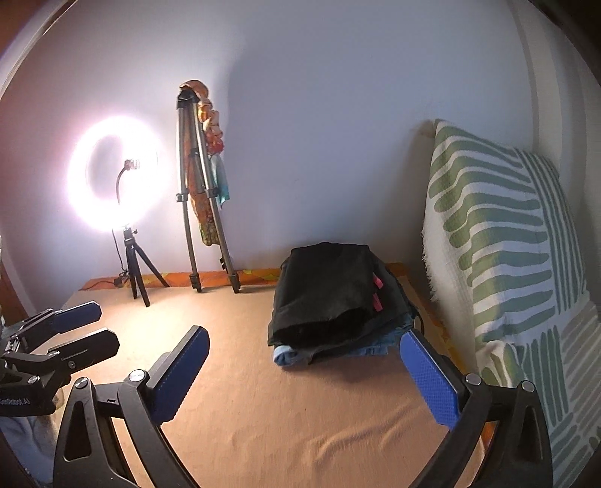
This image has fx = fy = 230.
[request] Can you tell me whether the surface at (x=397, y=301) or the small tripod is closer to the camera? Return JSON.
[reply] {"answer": "surface at (x=397, y=301)"}
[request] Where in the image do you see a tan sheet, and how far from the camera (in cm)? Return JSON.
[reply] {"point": [263, 405], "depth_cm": 28}
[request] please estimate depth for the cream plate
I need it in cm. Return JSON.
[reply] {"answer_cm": null}
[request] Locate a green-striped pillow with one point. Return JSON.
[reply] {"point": [500, 240]}
